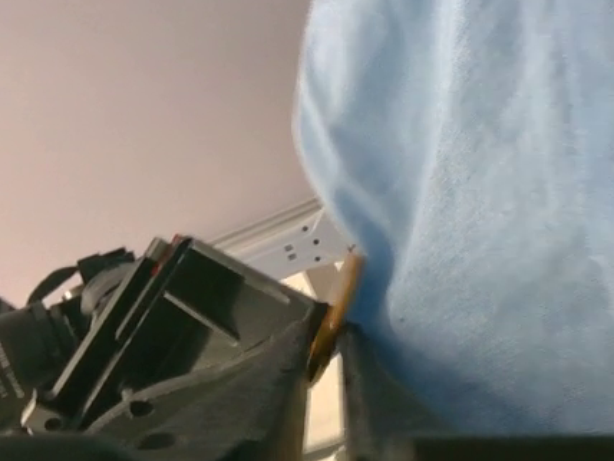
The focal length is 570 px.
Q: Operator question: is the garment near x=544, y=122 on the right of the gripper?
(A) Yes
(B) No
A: A
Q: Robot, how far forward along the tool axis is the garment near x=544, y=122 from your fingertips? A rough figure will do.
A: 0.01m
